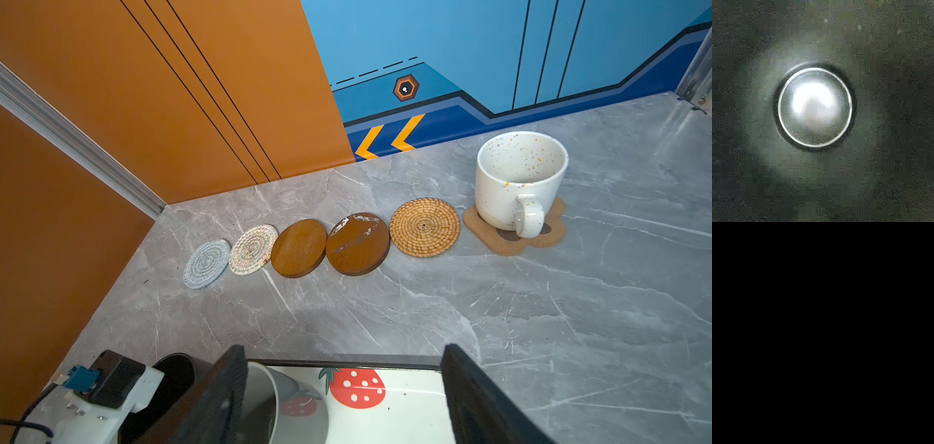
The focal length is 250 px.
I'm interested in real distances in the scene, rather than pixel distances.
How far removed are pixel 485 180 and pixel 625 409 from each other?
0.230 metres

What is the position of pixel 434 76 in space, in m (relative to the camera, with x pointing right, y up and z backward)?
(0.155, 0.232, -0.446)

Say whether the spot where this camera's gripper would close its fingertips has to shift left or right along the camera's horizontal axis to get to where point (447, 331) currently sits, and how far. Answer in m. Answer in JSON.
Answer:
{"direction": "right", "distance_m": 0.121}

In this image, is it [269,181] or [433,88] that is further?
[269,181]

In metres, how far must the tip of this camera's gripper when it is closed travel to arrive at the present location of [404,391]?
0.232

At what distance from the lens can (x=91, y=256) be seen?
0.589 metres

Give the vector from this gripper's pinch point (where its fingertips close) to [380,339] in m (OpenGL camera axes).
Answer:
(0.044, -0.099, -0.225)

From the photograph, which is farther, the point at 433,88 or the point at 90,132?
the point at 90,132

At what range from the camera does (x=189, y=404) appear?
0.066 m

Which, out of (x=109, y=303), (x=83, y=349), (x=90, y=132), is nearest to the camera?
(x=83, y=349)

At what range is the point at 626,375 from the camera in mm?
232

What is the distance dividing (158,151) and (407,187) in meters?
0.604

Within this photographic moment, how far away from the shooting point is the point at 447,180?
0.442 metres

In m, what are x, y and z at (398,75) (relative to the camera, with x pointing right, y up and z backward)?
(0.092, 0.236, -0.448)

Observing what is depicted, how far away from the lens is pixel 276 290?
1.369 ft

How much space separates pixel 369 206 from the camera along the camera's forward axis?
0.464m

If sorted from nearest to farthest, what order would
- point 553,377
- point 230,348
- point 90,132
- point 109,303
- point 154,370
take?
point 230,348 → point 154,370 → point 553,377 → point 109,303 → point 90,132

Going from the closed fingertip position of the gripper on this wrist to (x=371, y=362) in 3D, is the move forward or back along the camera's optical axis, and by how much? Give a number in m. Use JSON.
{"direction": "forward", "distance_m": 0.198}

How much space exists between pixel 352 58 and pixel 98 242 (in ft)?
2.346

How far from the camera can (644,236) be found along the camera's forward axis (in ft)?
0.967

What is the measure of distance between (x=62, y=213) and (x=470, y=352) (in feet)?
2.740

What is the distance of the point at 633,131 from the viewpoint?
382 millimetres

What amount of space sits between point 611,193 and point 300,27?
0.509 meters

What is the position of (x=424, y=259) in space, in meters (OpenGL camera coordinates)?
(0.113, -0.062, -0.366)

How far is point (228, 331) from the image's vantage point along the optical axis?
0.399 m

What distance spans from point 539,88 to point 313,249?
1.592ft
